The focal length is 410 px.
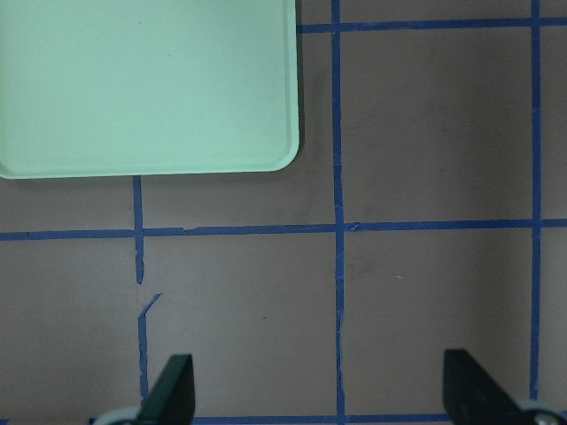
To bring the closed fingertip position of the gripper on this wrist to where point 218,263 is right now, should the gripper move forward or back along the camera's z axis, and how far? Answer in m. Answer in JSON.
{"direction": "forward", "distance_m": 0.343}

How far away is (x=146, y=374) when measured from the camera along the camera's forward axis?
513 mm

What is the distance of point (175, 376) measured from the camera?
12.8 centimetres

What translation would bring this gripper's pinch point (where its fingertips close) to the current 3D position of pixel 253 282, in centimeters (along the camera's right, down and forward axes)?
(-5.0, 2.7, 34.5)

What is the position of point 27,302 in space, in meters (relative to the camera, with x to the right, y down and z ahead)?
(-0.319, 0.110, 0.508)

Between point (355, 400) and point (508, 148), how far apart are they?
36.1 cm

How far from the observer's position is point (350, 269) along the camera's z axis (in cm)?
50.3

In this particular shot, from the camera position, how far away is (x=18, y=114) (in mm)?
493

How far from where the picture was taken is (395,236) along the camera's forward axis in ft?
1.64

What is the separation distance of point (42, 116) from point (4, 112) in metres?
0.05

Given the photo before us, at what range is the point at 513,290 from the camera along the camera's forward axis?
50.3cm

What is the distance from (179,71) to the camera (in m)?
0.49

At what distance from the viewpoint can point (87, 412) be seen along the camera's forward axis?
0.52 meters

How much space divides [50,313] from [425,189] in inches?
19.14

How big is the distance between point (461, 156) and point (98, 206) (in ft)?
1.45

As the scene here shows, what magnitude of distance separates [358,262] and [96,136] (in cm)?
35.2

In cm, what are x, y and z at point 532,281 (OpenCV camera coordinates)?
(30.3, 8.2, 50.2)

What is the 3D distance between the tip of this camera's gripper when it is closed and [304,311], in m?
0.35

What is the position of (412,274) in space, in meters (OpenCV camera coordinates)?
(0.156, 0.073, 0.503)

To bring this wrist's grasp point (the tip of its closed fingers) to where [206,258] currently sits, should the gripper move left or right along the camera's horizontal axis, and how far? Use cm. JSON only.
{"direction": "left", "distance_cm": 10.7}

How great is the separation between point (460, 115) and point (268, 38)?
245 millimetres

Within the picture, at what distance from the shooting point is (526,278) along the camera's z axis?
0.50 m
